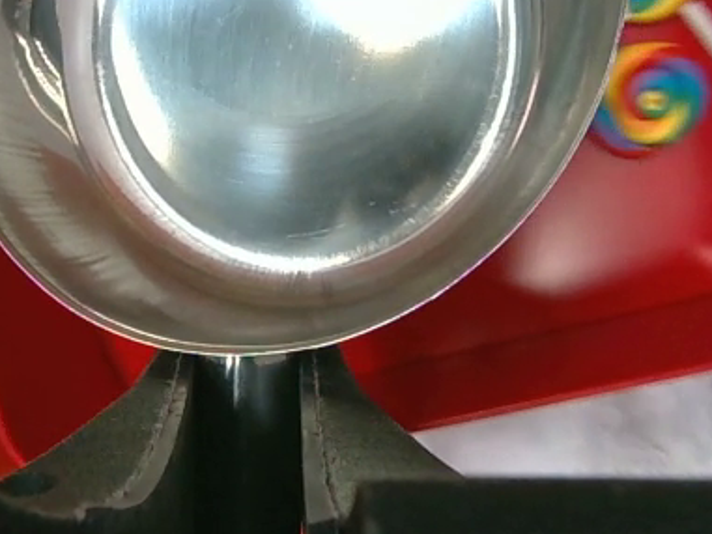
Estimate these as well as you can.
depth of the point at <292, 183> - 133 mm
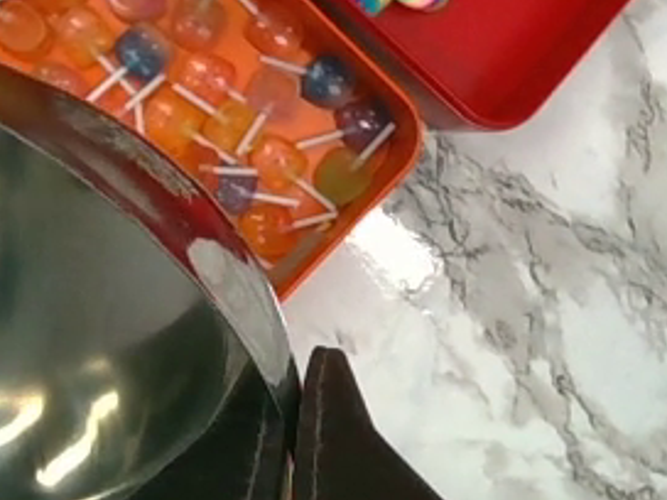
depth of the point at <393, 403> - 429 mm
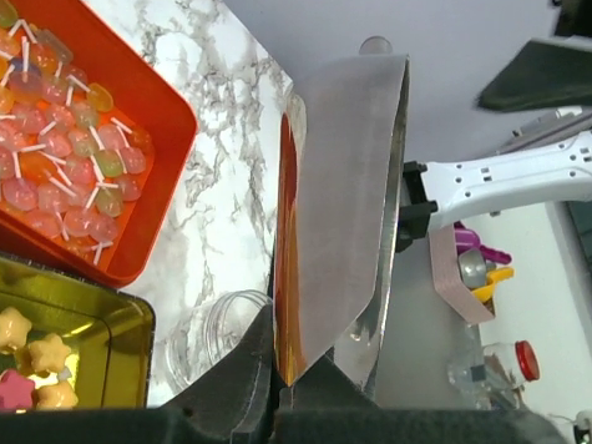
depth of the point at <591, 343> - 2202 mm
